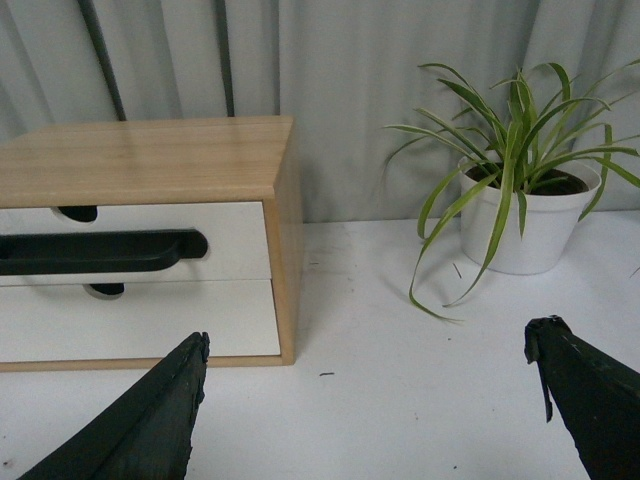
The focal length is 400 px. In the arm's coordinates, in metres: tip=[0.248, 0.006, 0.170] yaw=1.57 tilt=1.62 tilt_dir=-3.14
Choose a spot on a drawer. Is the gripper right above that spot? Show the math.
Drawer: at (52, 322)
Going straight down, the gripper lands: below the picture
Offset right in the picture: about -0.291 m
Offset up in the picture: about 0.243 m
Picture right, in the arm's axes = (cos(yaw), sin(yaw)) = (cos(1.57), sin(1.57)) = (0.001, 1.000)
Picture up, in the arm's axes = (-sin(yaw), cos(yaw)) = (-1.000, 0.001)
Move = offset right * picture right + offset up * picture up = -0.291 * (0.001, 1.000) + 0.243 * (-1.000, 0.001) = (-0.243, -0.291) m
Target = tip + move = (0.248, 0.006) + (-0.243, -0.291) = (0.005, -0.285) m
Distance to move = sqrt((-0.243)^2 + (-0.291)^2) = 0.379 m
Lined up (within 0.02 m)? 0.379 >= 0.02, so no
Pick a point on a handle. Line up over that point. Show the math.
Handle: at (101, 252)
Going straight down, the gripper lands: below the picture
Offset right in the picture: about -0.199 m
Offset up in the picture: about 0.216 m
Picture right, in the arm's axes = (cos(yaw), sin(yaw)) = (cos(1.57), sin(1.57)) = (0.001, 1.000)
Picture up, in the arm's axes = (-sin(yaw), cos(yaw)) = (-1.000, 0.001)
Move = offset right * picture right + offset up * picture up = -0.199 * (0.001, 1.000) + 0.216 * (-1.000, 0.001) = (-0.216, -0.199) m
Target = tip + move = (0.248, 0.006) + (-0.216, -0.199) = (0.032, -0.193) m
Distance to move = sqrt((-0.216)^2 + (-0.199)^2) = 0.294 m
Lined up to begin with (within 0.02 m)? 0.294 >= 0.02, so no
